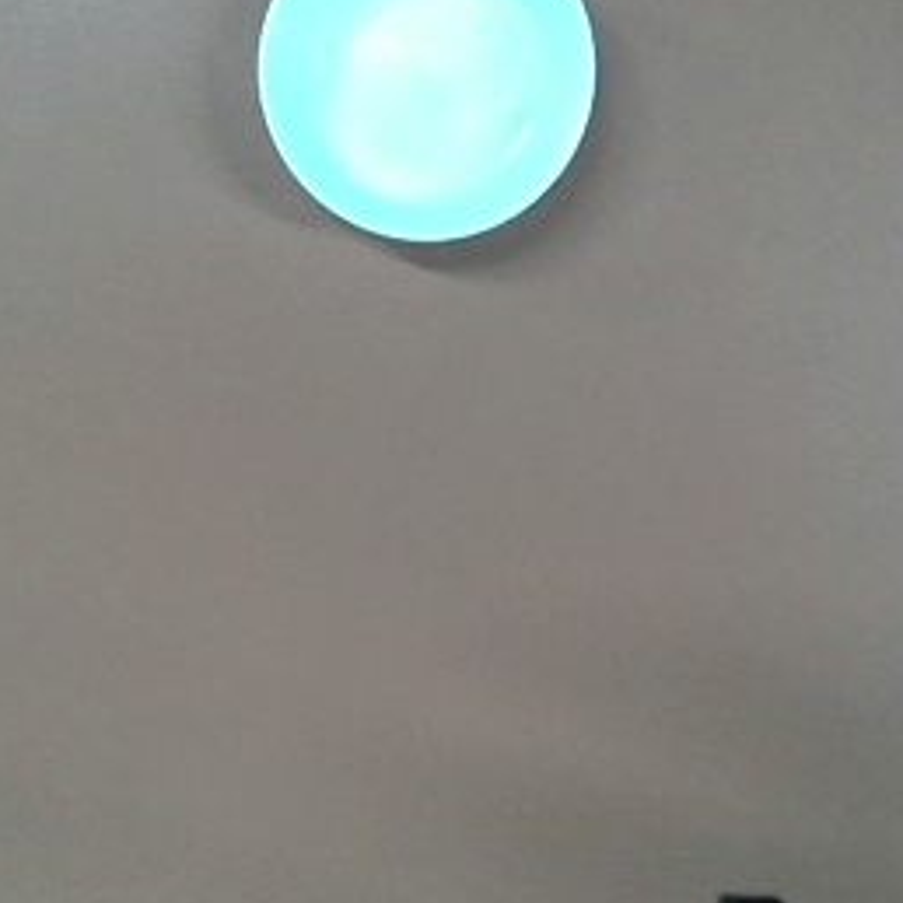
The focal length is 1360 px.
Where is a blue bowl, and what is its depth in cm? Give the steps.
Position in the image: (428, 43)
Edges: (260, 68), (593, 68)
Size in pixels = 593 - 260 = 333 px
True size ~ 12.2 cm
Distance = focal length * true size / size in pixels = 1360 * 12.2 / 333 = 49.8 cm
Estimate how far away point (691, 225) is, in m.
0.534
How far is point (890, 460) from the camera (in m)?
0.547
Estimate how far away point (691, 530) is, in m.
0.552
